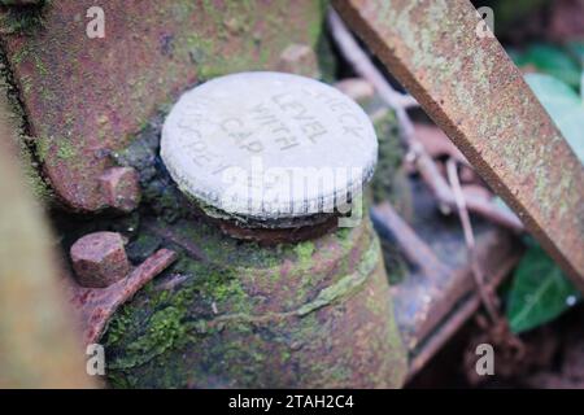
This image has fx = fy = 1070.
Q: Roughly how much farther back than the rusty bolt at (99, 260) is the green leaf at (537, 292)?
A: 12.2 cm
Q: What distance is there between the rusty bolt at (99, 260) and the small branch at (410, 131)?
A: 17.7 cm
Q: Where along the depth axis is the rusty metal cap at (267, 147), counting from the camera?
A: 36.4 cm
